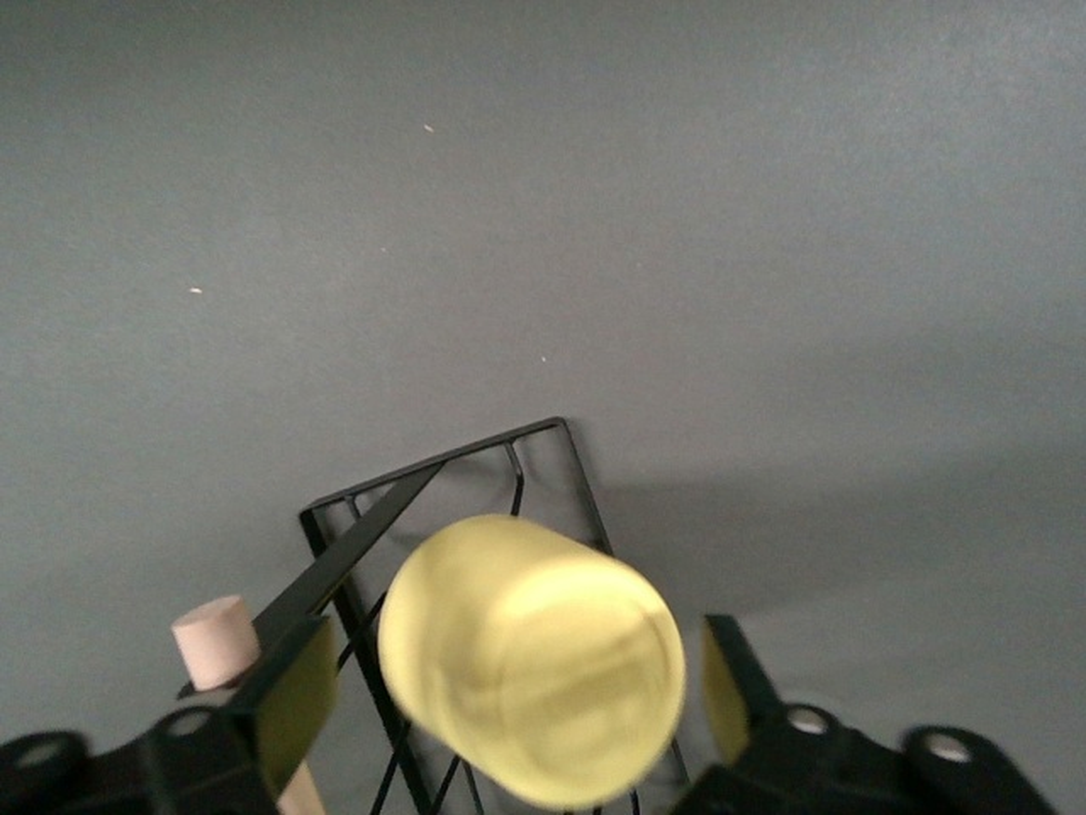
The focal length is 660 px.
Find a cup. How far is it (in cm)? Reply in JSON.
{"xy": [535, 654], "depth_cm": 13.8}
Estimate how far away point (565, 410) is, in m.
0.29
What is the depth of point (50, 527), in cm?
31.6
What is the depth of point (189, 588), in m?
0.32
